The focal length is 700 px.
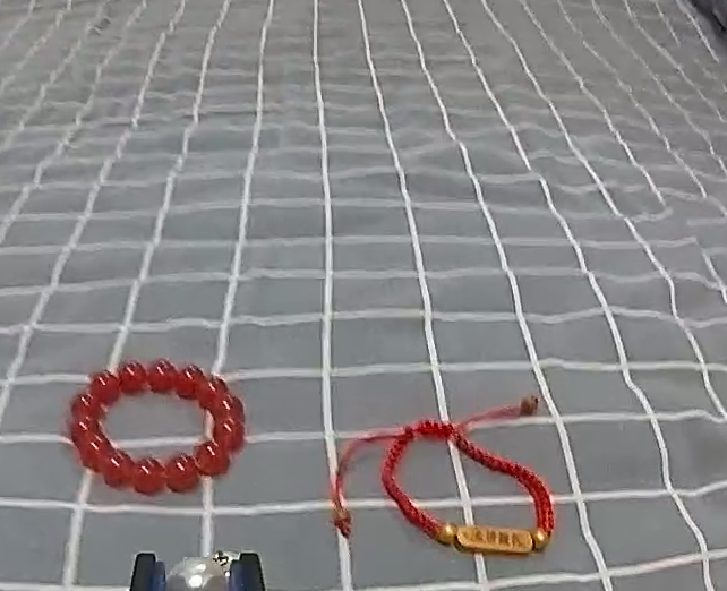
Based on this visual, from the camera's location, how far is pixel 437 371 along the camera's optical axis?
0.311m

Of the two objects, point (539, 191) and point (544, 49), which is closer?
point (539, 191)

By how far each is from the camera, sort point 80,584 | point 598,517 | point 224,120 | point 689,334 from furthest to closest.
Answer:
point 224,120
point 689,334
point 598,517
point 80,584

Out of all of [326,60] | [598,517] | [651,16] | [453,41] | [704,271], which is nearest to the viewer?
[598,517]

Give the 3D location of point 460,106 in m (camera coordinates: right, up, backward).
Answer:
(0.083, 0.153, -0.551)

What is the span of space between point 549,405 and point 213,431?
14.5cm

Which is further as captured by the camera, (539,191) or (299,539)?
(539,191)

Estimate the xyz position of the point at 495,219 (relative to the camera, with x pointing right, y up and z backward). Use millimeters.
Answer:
(82, 48, -423)

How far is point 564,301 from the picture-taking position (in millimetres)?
360

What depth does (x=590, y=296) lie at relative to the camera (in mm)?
366

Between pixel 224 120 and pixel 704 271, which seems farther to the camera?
pixel 224 120

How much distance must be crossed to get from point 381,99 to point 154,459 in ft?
1.260

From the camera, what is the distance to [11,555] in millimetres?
218

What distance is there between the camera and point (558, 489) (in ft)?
0.870

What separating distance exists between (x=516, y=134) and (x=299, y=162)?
0.575 ft

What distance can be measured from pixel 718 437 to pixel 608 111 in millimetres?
361

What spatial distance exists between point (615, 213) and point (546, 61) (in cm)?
26.2

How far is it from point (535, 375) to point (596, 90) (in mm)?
395

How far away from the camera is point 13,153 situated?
0.470 metres

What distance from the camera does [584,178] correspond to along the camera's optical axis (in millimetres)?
479

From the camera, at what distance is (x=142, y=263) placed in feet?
1.198

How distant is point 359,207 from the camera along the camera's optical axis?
1.382 ft

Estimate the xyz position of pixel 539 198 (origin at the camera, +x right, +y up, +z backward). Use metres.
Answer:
(0.117, 0.065, -0.449)
